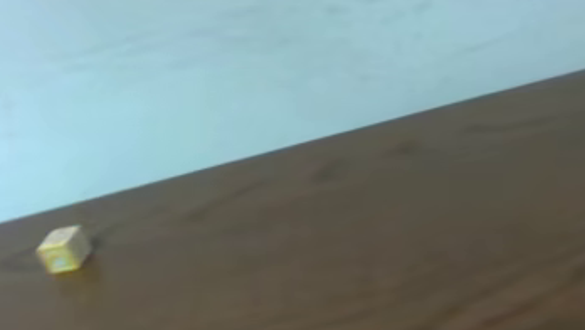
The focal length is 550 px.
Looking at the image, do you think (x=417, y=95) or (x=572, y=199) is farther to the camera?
(x=417, y=95)

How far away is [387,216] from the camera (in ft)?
1.50

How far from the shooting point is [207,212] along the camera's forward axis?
1.796ft

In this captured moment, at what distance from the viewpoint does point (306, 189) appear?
21.05 inches

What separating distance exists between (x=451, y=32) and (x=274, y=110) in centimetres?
21.5

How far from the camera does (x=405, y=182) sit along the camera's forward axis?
0.50 metres

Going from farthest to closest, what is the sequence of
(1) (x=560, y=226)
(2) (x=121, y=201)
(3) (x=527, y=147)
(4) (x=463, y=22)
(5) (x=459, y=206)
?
(2) (x=121, y=201) > (4) (x=463, y=22) > (3) (x=527, y=147) > (5) (x=459, y=206) > (1) (x=560, y=226)

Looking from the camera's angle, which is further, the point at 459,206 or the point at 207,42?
the point at 207,42

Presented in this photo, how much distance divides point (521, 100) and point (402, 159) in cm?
16.0

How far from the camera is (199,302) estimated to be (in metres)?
0.43

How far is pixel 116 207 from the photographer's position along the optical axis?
617 millimetres

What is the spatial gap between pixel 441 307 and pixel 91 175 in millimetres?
475

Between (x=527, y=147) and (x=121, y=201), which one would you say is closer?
(x=527, y=147)

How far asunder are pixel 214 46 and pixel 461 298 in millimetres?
387

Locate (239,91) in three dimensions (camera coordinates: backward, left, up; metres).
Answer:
(-0.624, 0.058, 0.082)

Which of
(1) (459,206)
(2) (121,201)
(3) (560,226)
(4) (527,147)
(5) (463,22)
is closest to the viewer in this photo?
(3) (560,226)

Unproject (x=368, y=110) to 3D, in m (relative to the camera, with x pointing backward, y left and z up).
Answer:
(-0.629, -0.090, 0.063)

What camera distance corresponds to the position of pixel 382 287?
1.249 feet

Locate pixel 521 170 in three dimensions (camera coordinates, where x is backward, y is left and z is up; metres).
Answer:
(-0.459, -0.200, -0.005)

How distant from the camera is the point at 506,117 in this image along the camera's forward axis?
0.56 meters

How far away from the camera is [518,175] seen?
452mm

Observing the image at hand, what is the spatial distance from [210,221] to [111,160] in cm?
19.7

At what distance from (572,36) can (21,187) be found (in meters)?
0.67
